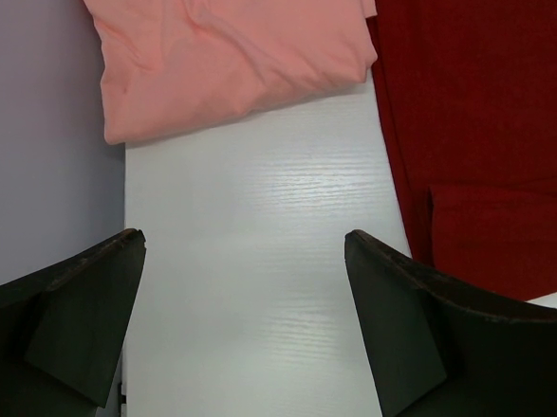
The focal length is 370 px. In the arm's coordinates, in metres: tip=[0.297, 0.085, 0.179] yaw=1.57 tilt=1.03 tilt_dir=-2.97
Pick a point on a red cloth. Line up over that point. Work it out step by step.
Red cloth: at (465, 30)
Going straight down, the gripper lands at: (302, 236)
Error right in the image ≈ 0.133 m
Error up in the image ≈ 0.159 m
Image right, in the arm's axes = (cos(yaw), sin(yaw)) = (cos(1.57), sin(1.57)) = (0.001, 1.000)
Image up, in the arm's axes = (-sin(yaw), cos(yaw)) = (-1.000, 0.001)
Move = error right * image right + error up * image up = 0.133 * (0.001, 1.000) + 0.159 * (-1.000, 0.001) = (-0.159, 0.133) m
Goal = tip + move = (0.297, 0.085) + (-0.159, 0.133) = (0.138, 0.218) m
Length of the move = sqrt((-0.159)^2 + 0.133^2) = 0.207 m
Lined up already (within 0.02 m)? 0.207 >= 0.02, so no
